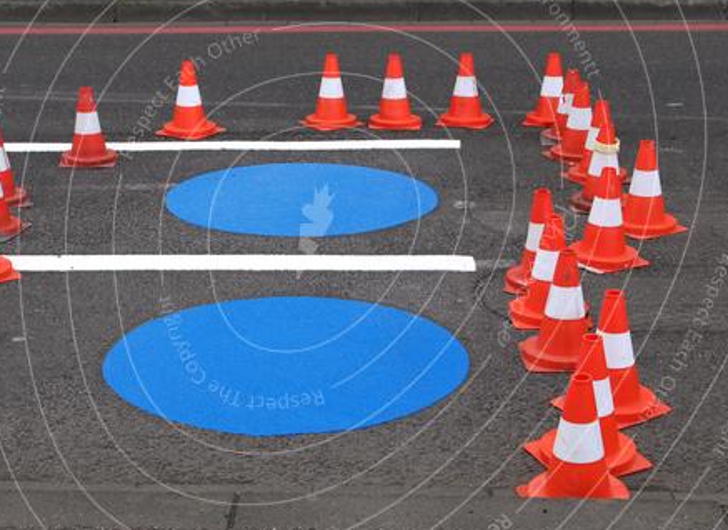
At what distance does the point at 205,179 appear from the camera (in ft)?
28.3

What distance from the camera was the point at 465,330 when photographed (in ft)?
20.9

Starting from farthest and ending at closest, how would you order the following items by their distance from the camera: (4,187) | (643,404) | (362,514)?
(4,187), (643,404), (362,514)

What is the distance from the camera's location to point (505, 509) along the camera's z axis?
4734mm

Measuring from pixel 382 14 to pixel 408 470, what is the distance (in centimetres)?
955

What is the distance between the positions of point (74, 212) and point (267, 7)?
21.4 ft

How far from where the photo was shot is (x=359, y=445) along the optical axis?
5286 mm

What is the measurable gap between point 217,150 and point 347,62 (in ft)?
9.73

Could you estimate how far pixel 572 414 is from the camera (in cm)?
484

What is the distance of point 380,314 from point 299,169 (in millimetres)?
2442

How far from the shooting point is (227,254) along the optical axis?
7.30m

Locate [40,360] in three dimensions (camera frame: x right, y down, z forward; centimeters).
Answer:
(-130, 39, 601)

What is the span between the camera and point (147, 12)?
14.1m

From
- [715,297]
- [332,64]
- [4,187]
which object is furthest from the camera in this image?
[332,64]

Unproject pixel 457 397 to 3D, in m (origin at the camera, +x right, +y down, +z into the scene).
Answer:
(0.35, 0.50, 5.70)

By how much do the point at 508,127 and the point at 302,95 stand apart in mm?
1685

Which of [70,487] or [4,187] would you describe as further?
[4,187]

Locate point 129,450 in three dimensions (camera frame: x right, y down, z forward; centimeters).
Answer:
(-82, 65, 519)

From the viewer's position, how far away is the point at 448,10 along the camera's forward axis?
46.5 ft

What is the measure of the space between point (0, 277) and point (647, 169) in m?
3.21

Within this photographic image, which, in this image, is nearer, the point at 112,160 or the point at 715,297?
the point at 715,297

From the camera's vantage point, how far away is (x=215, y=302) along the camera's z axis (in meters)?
6.69

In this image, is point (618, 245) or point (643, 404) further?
point (618, 245)
